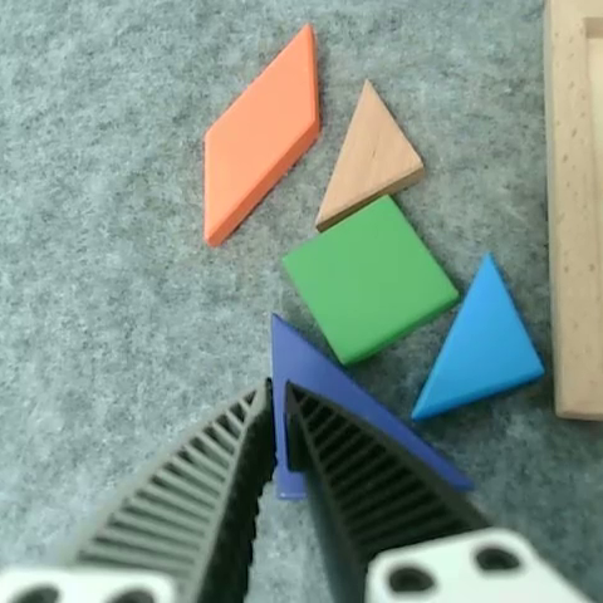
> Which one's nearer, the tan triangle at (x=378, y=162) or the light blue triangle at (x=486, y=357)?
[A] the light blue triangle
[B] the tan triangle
[A]
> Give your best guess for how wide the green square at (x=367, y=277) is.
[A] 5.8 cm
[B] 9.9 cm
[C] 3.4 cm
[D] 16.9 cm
[C]
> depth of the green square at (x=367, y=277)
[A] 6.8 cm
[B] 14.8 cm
[B]
